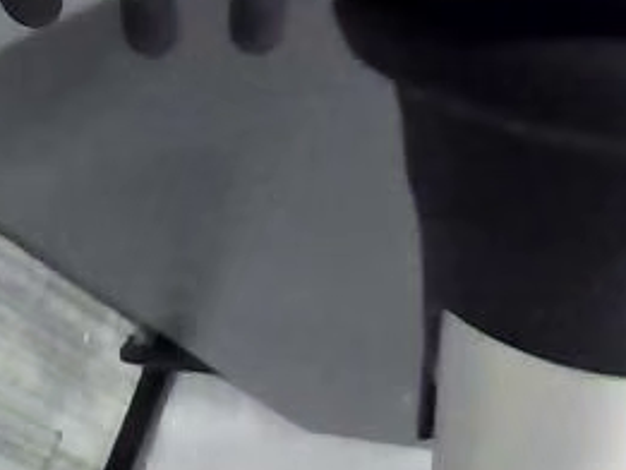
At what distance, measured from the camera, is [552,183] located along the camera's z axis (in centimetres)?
6.3

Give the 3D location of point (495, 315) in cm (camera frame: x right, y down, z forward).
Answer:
(1.8, 0.8, 7.4)

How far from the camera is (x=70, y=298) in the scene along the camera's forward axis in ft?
2.794

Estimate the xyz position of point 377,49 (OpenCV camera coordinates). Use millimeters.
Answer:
(6, -17, 64)

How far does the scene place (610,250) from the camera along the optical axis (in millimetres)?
65

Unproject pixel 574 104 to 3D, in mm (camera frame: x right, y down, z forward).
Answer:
(20, -10, 56)

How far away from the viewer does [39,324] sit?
32.34 inches

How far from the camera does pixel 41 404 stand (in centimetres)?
82.9

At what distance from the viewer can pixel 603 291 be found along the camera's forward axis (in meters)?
0.067

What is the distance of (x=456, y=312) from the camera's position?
0.256 ft

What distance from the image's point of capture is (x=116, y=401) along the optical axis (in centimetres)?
90.3

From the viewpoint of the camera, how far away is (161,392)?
0.895m
